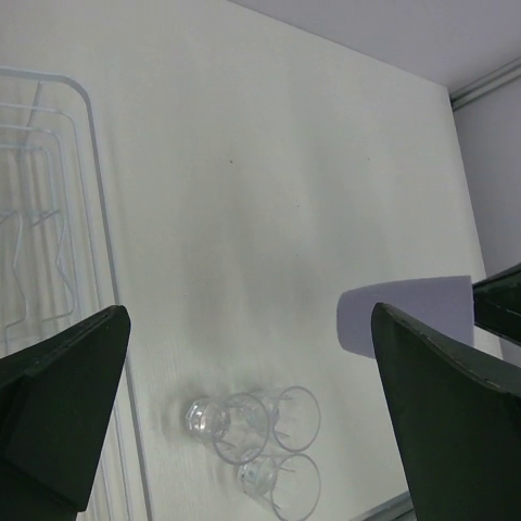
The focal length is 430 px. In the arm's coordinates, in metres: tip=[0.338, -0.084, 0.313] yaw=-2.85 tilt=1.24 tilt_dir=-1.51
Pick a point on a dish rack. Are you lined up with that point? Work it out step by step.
Dish rack: pixel (2, 241)
Spot straight below the gripper: (72, 362)
Gap right in the picture ≈ -0.073 m
Gap up in the picture ≈ 0.101 m
Picture right, in the arm's axes = (cos(yaw), sin(yaw)) = (cos(-2.85), sin(-2.85)) = (-0.958, -0.287)
Picture up, in the arm's axes = (-sin(yaw), cos(yaw)) = (0.287, -0.958)
Move = gap right · picture right + gap up · picture up = -0.073 · (-0.958, -0.287) + 0.101 · (0.287, -0.958) = (0.099, -0.076) m
Target = tip + move = (0.338, -0.084) + (0.099, -0.076) = (0.437, -0.160) m
Length of the move = √(0.099² + (-0.076)²) = 0.125 m
Lined up (within 0.02 m)? 0.125 ≥ 0.02, so no
